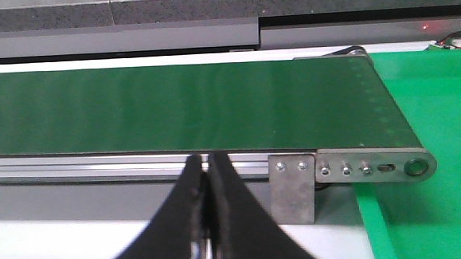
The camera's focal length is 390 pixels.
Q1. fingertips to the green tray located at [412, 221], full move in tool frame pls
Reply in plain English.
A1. To get to the green tray located at [412, 221]: 15.7 centimetres right, 13.9 centimetres down and 14.3 centimetres forward.

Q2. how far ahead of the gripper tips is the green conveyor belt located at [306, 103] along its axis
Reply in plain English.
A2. Roughly 21.4 centimetres.

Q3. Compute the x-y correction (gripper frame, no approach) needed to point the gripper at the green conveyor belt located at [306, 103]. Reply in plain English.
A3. In gripper coordinates, pointing the fingers straight at the green conveyor belt located at [306, 103] calls for a shift of 8.8 centimetres right and 7.1 centimetres down.

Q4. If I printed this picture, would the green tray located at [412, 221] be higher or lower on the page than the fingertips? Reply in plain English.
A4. The green tray located at [412, 221] is lower in the picture.

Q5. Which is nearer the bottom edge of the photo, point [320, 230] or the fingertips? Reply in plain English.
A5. Point [320, 230] is closer to the bottom edge than the fingertips.

